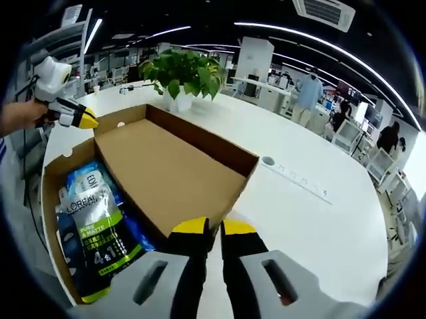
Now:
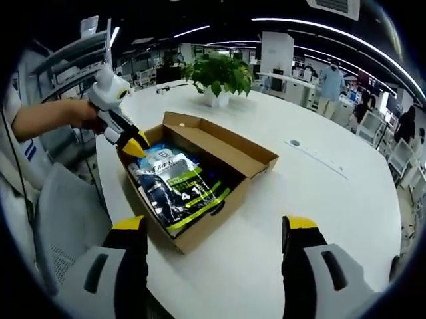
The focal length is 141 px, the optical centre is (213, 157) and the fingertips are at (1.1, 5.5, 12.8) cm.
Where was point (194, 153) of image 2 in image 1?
[118, 186]
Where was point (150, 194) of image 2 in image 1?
[64, 245]
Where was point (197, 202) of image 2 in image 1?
[112, 270]
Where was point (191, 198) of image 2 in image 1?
[105, 263]
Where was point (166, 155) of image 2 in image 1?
[94, 181]
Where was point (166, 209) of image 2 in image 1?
[79, 272]
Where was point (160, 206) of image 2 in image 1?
[73, 266]
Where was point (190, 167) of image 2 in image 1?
[108, 210]
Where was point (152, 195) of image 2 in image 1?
[66, 247]
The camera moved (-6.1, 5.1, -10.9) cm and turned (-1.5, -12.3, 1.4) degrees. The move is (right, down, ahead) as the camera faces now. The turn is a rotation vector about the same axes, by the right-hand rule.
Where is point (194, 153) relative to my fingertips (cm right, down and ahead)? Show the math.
Same point in image 1: (118, 186)
Lens distortion: too large to triangulate
Depth by eye ≈ 31.7 cm
Right of the camera ≈ -4.5 cm
Down from the camera ≈ -0.7 cm
Offset = (right, down, depth) - fingertips = (-4.5, -0.7, 31.7) - (1.1, 5.5, 12.8) = (-5.6, -6.2, 18.9) cm
Is that point where the fingertips would close? no
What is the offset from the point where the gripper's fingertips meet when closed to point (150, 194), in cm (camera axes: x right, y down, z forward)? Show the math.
Same point in image 1: (64, 245)
Lens distortion: too large to triangulate
Depth by eye ≈ 22.0 cm
Right of the camera ≈ -11.0 cm
Down from the camera ≈ 6.5 cm
Offset = (right, down, depth) - fingertips = (-11.0, 6.5, 22.0) - (1.1, 5.5, 12.8) = (-12.1, 1.0, 9.2) cm
Is that point where the fingertips would close? no
